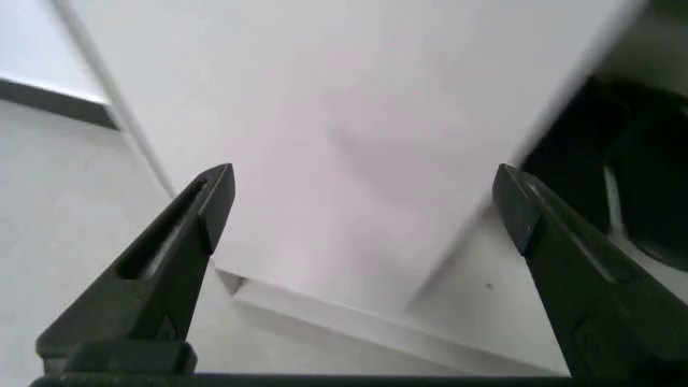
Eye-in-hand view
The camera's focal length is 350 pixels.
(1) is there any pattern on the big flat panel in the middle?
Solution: no, it looks plain and smooth, with just some soft shading on it.
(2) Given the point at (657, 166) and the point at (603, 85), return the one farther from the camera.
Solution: the point at (603, 85)
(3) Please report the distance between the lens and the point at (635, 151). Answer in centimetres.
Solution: about 33.5 cm
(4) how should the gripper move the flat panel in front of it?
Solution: hold it by an edge and swing it gently
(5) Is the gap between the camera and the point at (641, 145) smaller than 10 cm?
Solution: nope
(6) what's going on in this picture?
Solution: a gripper with two dark fingers is in front of a white panel that looks like an open cabinet door, with a pale floor on the left and something black on the right.
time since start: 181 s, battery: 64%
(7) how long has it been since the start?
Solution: 181 s
